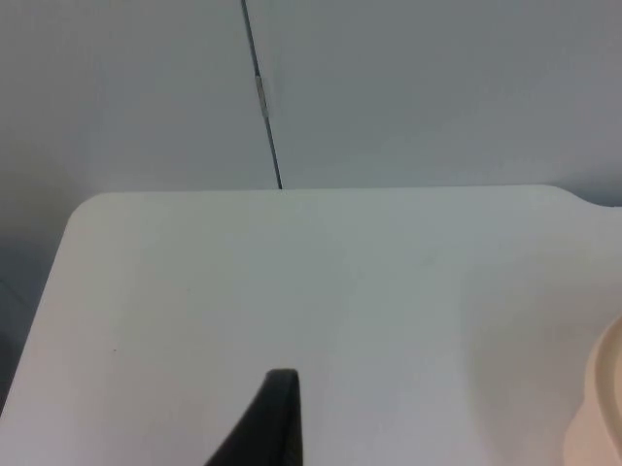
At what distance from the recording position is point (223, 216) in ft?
1.940

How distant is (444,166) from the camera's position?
569 mm

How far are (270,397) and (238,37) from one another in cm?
37.7

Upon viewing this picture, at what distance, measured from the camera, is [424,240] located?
558 mm

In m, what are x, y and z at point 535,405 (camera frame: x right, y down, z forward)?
(0.169, 0.123, 0.458)

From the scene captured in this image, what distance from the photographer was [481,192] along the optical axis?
23.11 inches

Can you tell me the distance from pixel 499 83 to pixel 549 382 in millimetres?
241

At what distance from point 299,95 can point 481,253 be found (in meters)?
0.216

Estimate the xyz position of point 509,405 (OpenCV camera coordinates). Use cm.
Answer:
(14.9, 12.4, 46.0)

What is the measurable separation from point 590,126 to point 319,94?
23.7 cm

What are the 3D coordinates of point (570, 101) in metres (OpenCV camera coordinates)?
(0.211, -0.118, 0.498)

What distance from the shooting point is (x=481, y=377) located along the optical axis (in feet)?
1.557

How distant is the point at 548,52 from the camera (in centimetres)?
45.8

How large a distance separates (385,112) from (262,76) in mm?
109

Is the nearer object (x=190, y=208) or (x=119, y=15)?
(x=119, y=15)

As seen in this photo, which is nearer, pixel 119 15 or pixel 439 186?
pixel 119 15

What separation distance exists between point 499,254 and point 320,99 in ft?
0.698

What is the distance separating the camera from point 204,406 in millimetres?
475

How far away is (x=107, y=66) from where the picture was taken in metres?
0.481

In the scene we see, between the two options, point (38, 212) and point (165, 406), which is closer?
point (165, 406)

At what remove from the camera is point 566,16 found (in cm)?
43.1
